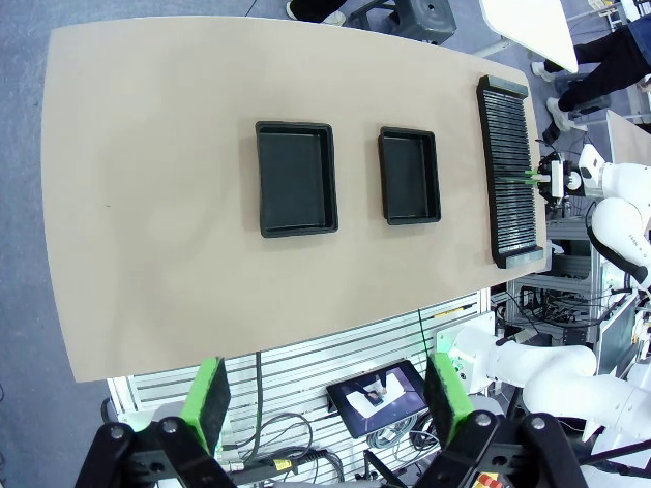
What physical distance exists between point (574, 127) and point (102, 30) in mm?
3307

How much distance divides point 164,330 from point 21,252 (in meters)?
1.03

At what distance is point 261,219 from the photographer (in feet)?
1.93

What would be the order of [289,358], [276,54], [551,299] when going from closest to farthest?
1. [276,54]
2. [289,358]
3. [551,299]

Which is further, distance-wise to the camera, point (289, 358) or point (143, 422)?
point (289, 358)

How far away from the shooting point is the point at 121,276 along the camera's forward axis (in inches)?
20.48

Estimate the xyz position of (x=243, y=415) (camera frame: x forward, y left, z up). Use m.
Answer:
(0.755, 0.182, -0.379)

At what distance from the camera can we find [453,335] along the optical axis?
100.4 centimetres

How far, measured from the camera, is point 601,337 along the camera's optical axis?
4.708 ft

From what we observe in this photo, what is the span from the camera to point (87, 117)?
1.568 ft

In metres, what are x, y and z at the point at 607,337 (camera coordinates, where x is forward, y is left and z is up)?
(1.467, -1.428, -0.470)

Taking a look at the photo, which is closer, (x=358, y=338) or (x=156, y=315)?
(x=156, y=315)

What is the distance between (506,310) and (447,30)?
161.9 cm

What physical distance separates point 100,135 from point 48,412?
1.33 m

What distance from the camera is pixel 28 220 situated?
1079mm

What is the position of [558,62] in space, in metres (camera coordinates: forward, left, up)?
(1.034, -0.828, 0.650)

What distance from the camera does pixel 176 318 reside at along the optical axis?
560 mm

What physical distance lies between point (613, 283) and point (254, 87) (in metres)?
1.85

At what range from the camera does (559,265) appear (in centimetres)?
197.4

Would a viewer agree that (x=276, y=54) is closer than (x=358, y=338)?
Yes

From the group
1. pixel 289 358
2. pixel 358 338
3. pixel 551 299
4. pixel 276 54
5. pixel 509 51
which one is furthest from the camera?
pixel 509 51

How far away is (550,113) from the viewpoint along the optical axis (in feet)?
8.29

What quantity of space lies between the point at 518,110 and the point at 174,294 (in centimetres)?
93.6
